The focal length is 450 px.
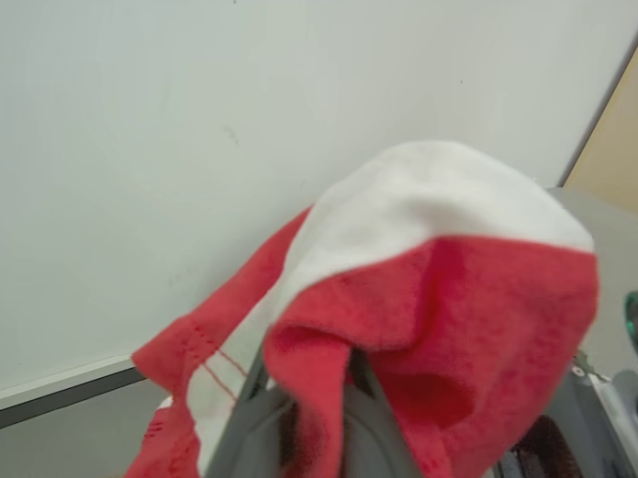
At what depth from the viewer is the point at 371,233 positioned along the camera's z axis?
88 mm

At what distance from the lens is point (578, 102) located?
144.4 cm

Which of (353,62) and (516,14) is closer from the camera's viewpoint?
(353,62)

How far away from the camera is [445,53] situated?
2.987 ft

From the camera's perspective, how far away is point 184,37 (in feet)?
1.847

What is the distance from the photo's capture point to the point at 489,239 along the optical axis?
3.38 inches

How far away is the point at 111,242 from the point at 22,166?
152mm

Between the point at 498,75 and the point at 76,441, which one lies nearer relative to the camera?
the point at 76,441

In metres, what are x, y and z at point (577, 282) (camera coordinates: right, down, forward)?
(0.051, 0.009, 0.091)

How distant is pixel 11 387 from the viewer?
60.2 cm

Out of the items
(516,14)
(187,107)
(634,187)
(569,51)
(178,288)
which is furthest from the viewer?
(634,187)

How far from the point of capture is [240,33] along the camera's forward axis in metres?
0.609

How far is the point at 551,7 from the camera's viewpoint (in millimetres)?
1072

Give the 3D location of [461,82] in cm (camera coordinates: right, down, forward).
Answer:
(29.4, -32.4, 98.8)

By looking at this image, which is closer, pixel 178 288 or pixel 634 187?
pixel 178 288

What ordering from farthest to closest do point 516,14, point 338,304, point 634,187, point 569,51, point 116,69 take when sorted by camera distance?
1. point 634,187
2. point 569,51
3. point 516,14
4. point 116,69
5. point 338,304

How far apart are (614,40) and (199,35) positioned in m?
1.332

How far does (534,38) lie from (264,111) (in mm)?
746

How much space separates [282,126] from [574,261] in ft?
2.200

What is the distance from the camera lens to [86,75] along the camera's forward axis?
50.7cm

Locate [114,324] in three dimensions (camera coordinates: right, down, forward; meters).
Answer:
(-0.320, 0.133, 0.679)

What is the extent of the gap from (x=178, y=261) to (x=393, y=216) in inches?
26.25

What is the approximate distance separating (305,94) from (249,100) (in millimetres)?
105
